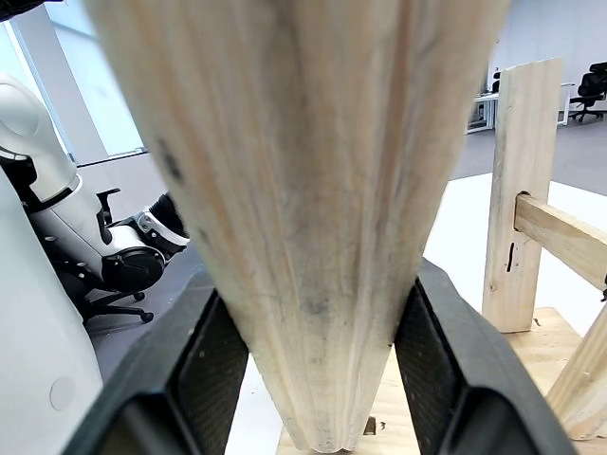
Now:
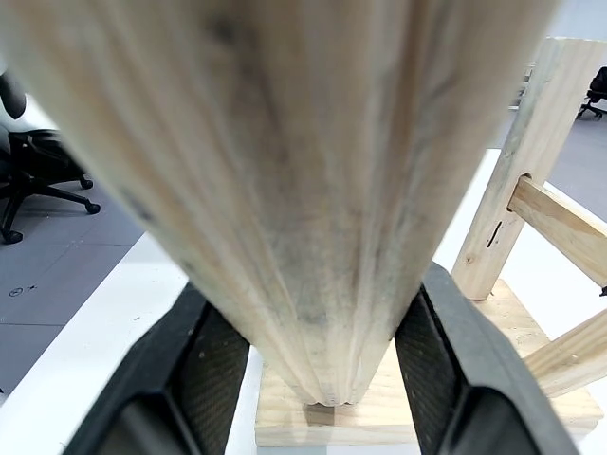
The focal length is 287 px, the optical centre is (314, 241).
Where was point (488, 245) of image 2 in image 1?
[508, 270]
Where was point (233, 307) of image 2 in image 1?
on the gripper
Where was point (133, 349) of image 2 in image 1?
on the gripper
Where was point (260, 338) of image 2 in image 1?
on the gripper
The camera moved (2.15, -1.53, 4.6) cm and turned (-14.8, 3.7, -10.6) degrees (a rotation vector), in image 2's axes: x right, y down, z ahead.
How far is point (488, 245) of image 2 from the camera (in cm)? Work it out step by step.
In image 1: (508, 270)
Lens distortion: small
Without the rotation = (508, 270) rotated by (14.8, -3.7, 10.6) degrees = (479, 228)
Disparity in y = 228 - 245 = -17 px
Pixels from centre = 228 - 241 = -13 px
Depth = (focal length * move down - pixels from centre * move ahead) / disparity = (287 * (-1.53) - (-13) * 4.6) / (-17) = (-439.11 - (-59.8)) / (-17) = -379.31 / (-17) = 22.3 cm
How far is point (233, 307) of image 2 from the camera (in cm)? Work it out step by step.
In image 1: it moves with the camera, so can't triangulate
Depth by eye ≈ 6.1 cm
